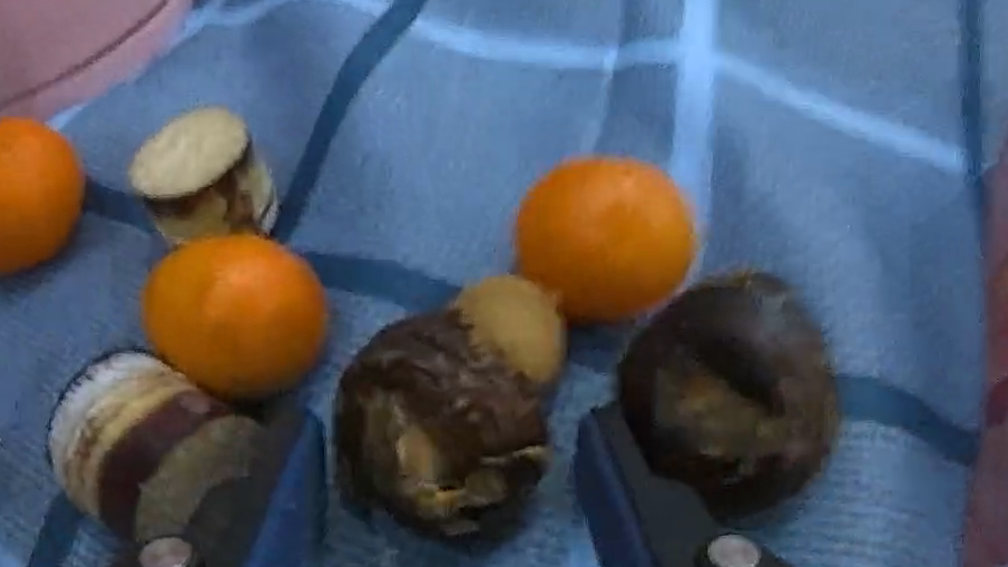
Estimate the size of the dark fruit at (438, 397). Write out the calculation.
Real size ≈ 3.7 cm
Opposite edges: (434, 313), (447, 537)
Size in the image = √((447 - 434)² + (537 - 313)²) = 224 px
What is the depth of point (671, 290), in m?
0.139
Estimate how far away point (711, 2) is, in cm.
20.9
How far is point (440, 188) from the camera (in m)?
0.175
